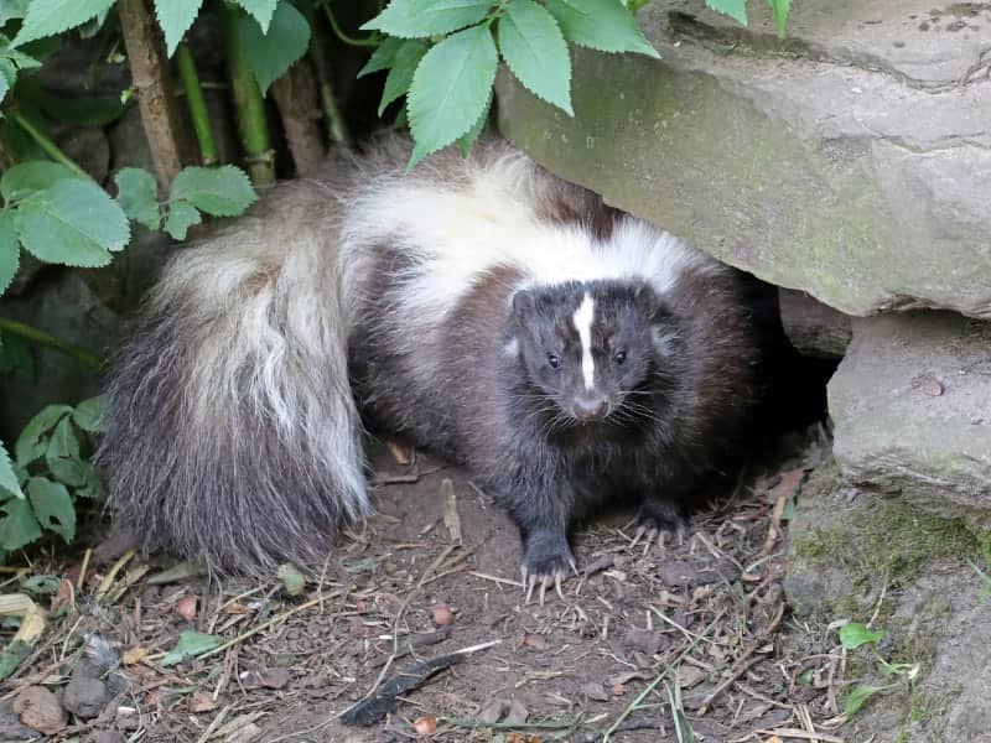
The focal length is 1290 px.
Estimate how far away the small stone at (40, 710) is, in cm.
355.9
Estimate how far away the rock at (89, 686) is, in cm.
359.8
